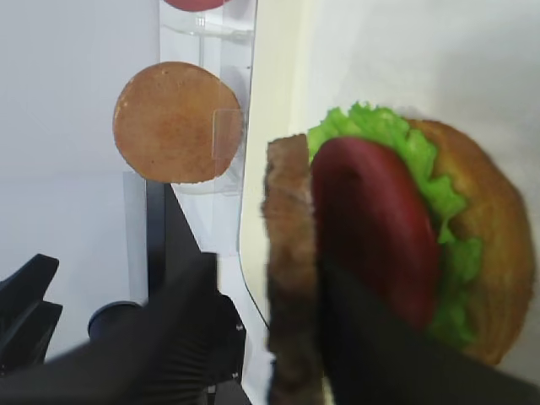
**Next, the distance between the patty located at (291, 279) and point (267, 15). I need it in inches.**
6.9

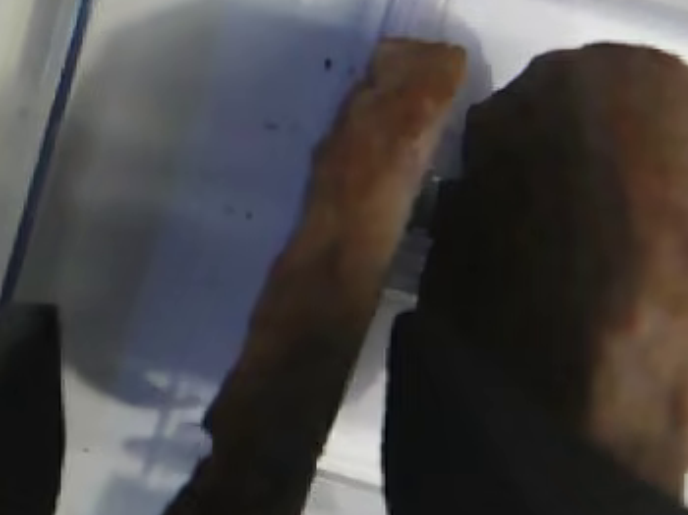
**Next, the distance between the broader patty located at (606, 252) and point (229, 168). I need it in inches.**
3.9

